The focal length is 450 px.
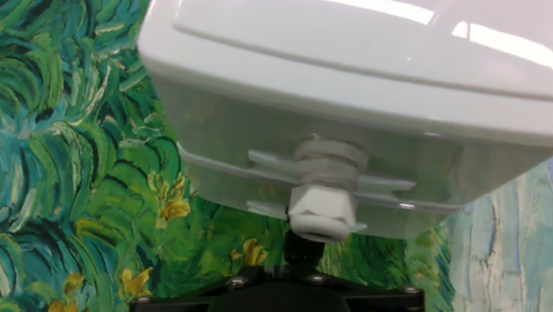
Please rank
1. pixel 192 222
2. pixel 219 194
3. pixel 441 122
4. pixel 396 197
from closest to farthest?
1. pixel 441 122
2. pixel 396 197
3. pixel 219 194
4. pixel 192 222

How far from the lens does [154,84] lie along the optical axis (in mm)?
184

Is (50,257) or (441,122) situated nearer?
(441,122)

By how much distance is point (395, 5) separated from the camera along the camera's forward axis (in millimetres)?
178

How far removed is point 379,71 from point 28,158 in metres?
0.30

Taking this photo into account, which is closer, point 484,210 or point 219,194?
point 219,194

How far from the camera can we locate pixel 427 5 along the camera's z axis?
0.18m

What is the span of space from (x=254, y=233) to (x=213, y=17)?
0.21 m

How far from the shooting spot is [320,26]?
173 mm

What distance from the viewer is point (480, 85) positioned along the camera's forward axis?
170 mm

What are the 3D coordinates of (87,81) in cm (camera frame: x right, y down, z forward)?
(-15.7, -6.2, 38.0)

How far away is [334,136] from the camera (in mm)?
190

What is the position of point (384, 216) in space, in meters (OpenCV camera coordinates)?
(0.070, 0.039, 0.293)

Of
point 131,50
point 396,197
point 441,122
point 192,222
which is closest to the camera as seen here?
point 441,122

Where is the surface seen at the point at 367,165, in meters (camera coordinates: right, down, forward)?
(0.043, 0.004, 0.213)

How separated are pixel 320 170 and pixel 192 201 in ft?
0.60

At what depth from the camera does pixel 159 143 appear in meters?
0.36

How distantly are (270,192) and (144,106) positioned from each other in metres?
0.15

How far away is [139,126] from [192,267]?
0.12m

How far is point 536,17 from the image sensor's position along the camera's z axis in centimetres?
18.0

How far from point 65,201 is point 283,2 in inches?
9.92

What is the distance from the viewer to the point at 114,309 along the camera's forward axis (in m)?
0.32
